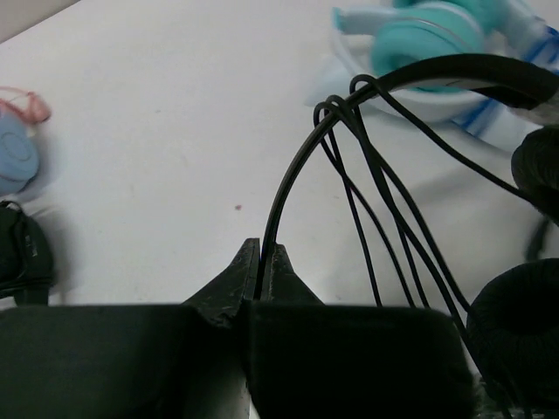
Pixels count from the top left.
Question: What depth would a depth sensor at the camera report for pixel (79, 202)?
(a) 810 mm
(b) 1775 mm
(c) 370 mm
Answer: (c) 370 mm

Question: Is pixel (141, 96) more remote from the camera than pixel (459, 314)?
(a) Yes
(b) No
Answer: (a) Yes

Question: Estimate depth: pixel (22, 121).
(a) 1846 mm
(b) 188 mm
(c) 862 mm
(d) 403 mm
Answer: (d) 403 mm

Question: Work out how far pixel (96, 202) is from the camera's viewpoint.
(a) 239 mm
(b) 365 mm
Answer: (b) 365 mm

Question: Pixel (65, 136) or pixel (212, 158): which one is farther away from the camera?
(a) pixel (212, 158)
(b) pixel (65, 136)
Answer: (b) pixel (65, 136)

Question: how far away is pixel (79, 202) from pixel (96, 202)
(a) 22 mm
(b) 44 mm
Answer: (a) 22 mm

